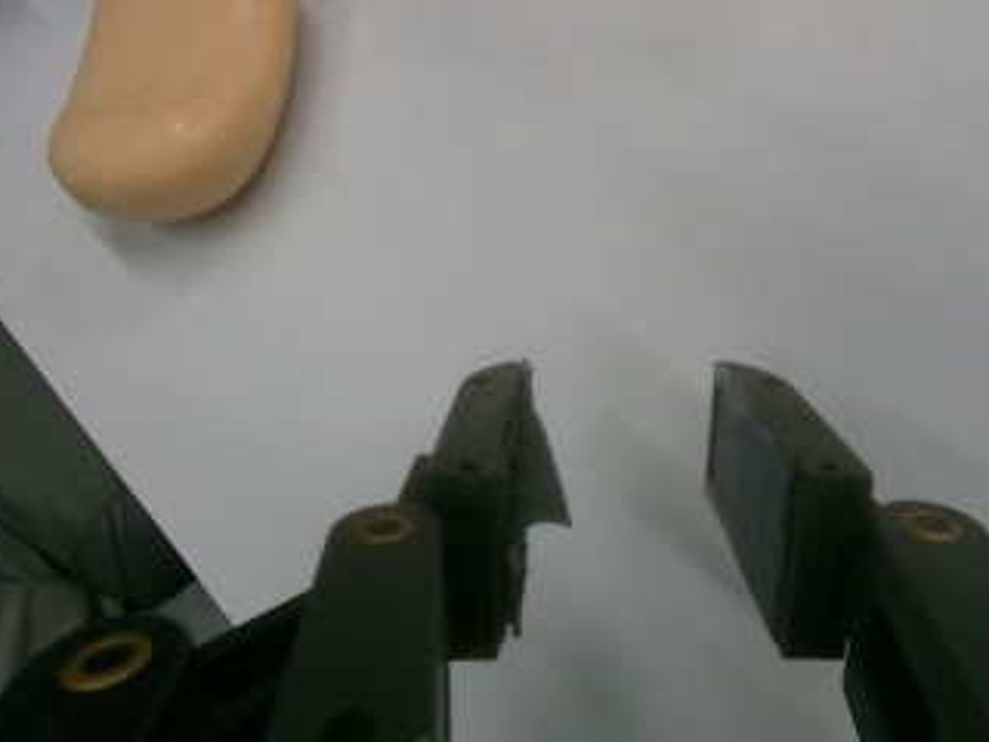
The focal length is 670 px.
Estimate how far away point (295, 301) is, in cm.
16.8
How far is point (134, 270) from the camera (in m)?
0.18
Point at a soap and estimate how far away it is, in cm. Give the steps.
Pixel: (174, 103)
Opposite edges: (60, 111), (282, 111)
Span in the image = 282 - 60 = 222 px
Physical span ≈ 5.2 cm
Depth = focal length × physical span / span in the image = 670 × 5.2 / 222 = 15.7 cm
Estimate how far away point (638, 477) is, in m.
0.14
